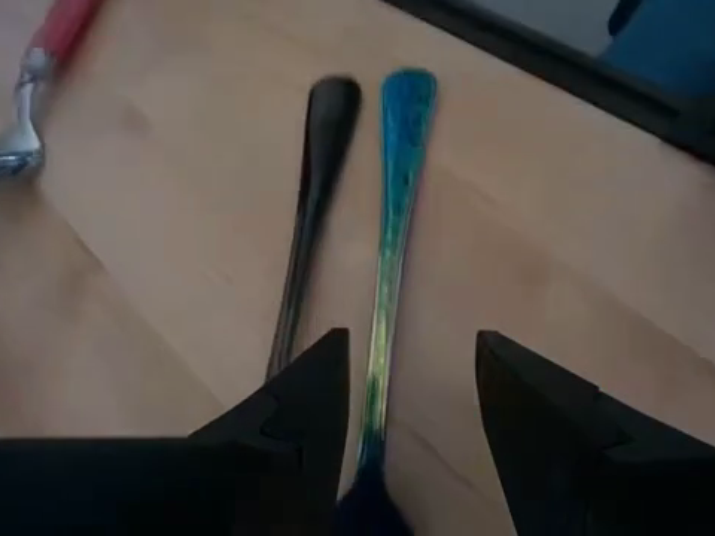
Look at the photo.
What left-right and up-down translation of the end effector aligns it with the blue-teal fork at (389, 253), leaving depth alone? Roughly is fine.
Left by 8 millimeters; up by 12 millimeters.
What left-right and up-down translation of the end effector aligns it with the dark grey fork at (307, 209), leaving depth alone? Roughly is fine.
Left by 33 millimeters; up by 22 millimeters.
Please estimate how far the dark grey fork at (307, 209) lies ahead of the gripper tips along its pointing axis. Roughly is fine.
52 millimeters.
